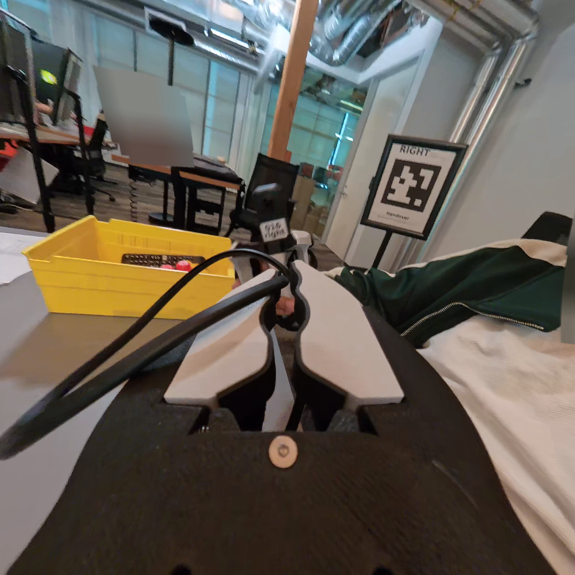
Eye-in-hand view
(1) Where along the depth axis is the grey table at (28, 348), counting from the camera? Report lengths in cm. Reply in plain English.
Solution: The camera sees the grey table at (28, 348) at a depth of 30.8 centimetres.
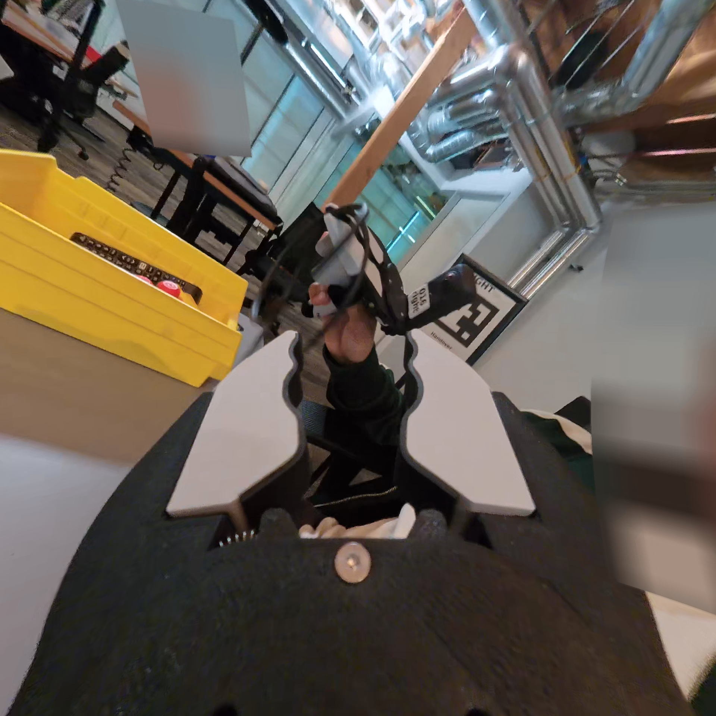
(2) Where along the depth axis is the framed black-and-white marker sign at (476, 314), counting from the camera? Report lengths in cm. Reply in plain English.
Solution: The camera sees the framed black-and-white marker sign at (476, 314) at a depth of 93.2 centimetres.
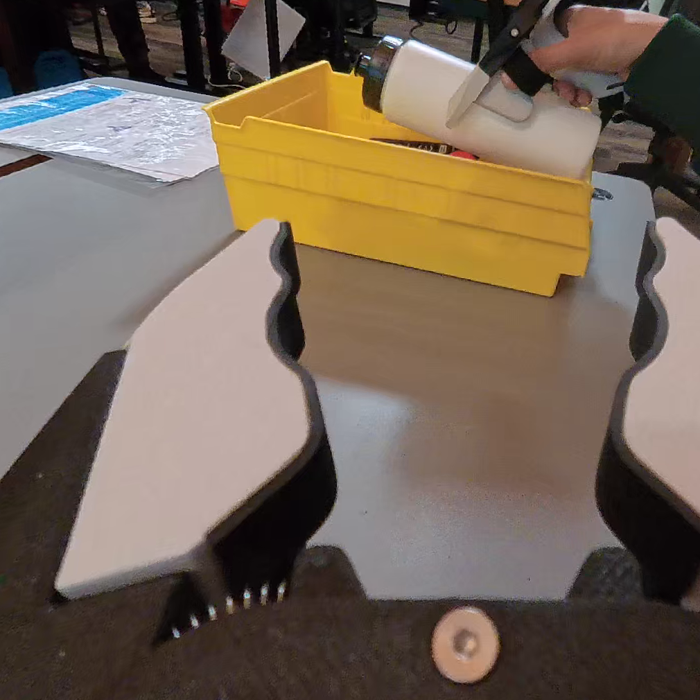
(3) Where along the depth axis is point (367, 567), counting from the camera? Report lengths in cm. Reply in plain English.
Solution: The camera sees point (367, 567) at a depth of 25.5 centimetres.
